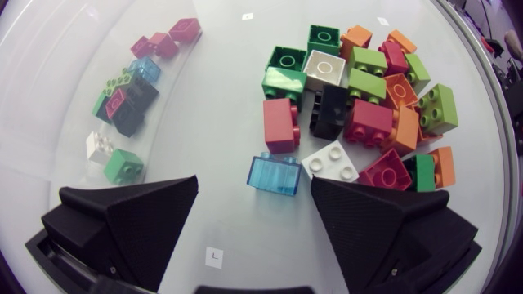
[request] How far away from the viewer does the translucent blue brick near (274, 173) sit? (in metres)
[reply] 0.112 metres
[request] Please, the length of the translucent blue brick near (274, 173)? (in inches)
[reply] 1.2 inches
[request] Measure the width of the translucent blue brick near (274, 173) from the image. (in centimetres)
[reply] 2.1 centimetres
